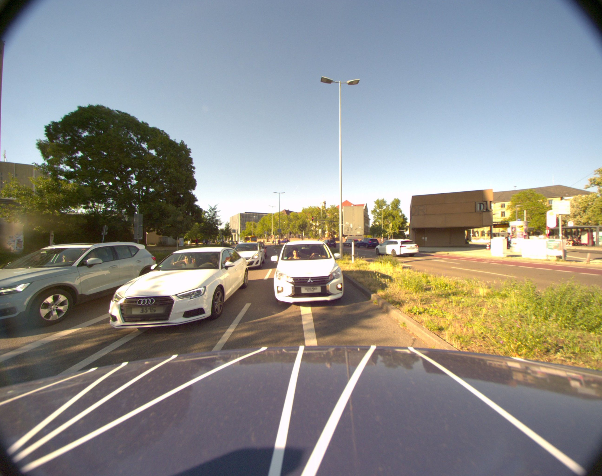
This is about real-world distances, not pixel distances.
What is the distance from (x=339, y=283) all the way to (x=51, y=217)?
13.6 metres

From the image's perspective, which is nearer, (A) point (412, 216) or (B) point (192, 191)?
(A) point (412, 216)

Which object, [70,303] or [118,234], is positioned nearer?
[70,303]

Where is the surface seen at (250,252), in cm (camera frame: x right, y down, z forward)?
(-338, 77, 1388)

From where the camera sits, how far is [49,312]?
165 inches

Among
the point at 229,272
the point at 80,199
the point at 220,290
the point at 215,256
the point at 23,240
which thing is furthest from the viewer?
the point at 23,240

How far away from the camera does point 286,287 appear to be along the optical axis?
4689 mm

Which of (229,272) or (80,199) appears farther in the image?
(80,199)

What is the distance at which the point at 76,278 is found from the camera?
474 cm

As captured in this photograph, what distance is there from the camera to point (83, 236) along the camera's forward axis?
29.2 metres

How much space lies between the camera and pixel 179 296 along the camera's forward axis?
3638 mm

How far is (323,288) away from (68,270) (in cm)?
598

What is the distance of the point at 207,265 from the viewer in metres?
6.60

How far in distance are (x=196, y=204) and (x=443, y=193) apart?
37525mm

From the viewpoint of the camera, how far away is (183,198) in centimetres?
3181

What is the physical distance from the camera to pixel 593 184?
56575 millimetres

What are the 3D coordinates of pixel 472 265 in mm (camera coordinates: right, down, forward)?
(9718, 1418, 12036)

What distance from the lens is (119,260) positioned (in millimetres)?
6589

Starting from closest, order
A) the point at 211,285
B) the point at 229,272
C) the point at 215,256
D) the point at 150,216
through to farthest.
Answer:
the point at 211,285 < the point at 229,272 < the point at 215,256 < the point at 150,216

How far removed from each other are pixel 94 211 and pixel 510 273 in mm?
50838

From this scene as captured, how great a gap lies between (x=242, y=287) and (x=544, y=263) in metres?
16.0

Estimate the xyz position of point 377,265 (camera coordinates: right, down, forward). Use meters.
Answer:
(3.95, 1.31, 11.12)

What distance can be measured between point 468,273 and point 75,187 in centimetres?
1840
